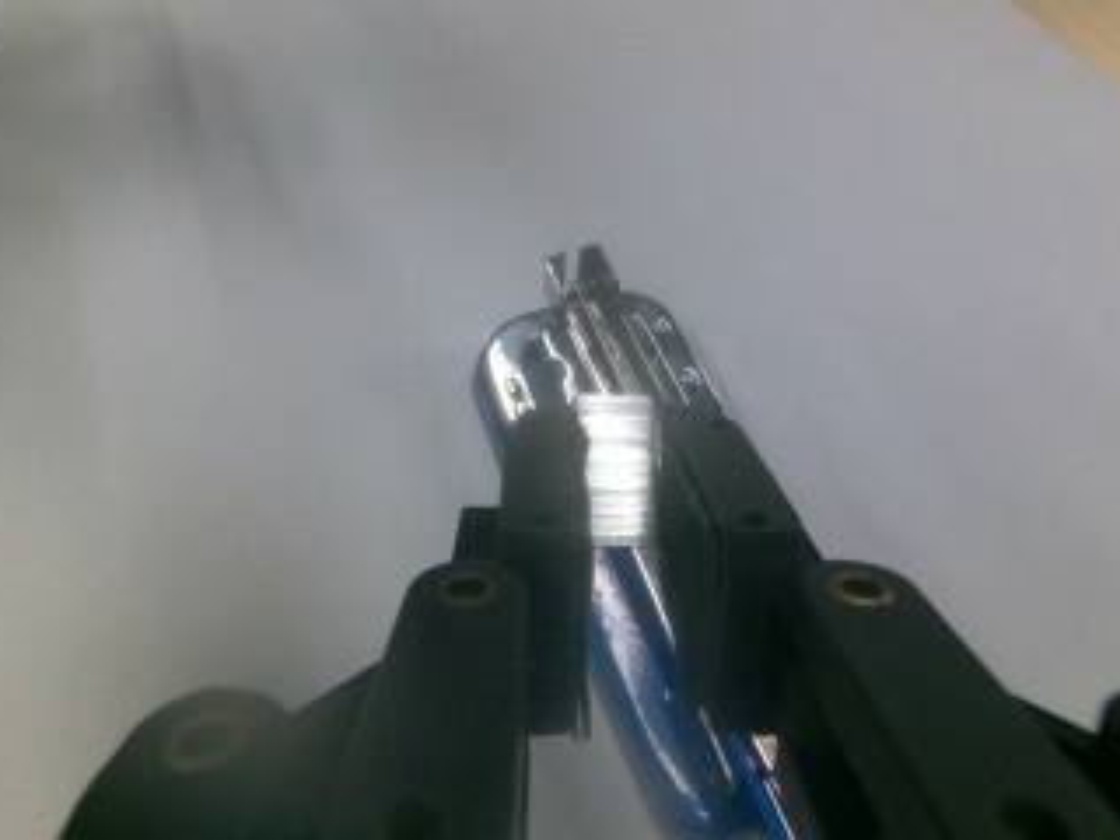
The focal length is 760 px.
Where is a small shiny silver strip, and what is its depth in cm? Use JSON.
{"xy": [614, 474], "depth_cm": 9.6}
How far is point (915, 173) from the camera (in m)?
0.262
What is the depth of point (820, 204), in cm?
25.4
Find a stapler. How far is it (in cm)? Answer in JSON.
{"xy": [579, 362], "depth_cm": 18.6}
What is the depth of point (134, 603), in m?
0.180
